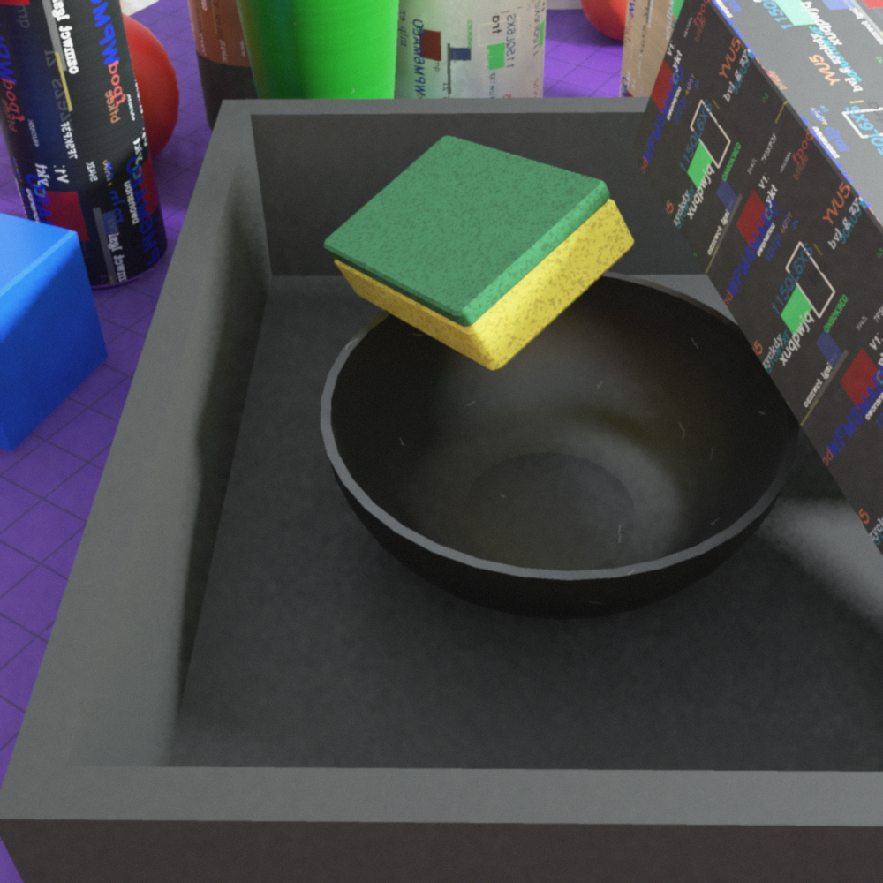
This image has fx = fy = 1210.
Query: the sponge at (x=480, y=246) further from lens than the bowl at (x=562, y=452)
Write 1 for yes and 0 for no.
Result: 0
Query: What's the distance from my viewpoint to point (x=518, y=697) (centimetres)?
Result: 34.3 centimeters
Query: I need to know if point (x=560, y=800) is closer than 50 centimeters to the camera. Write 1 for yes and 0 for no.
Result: 1
